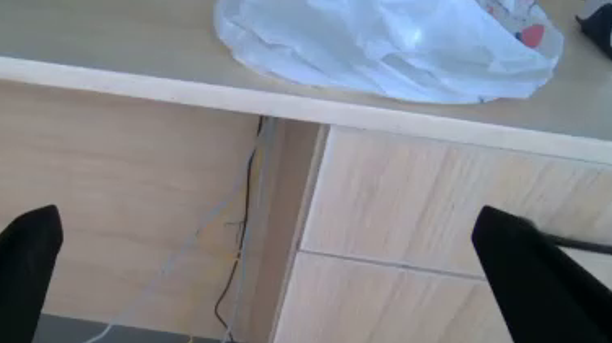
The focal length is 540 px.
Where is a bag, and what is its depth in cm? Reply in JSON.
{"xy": [380, 15], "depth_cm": 31.9}
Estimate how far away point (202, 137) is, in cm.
96.1
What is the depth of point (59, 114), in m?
0.961
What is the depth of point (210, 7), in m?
0.498
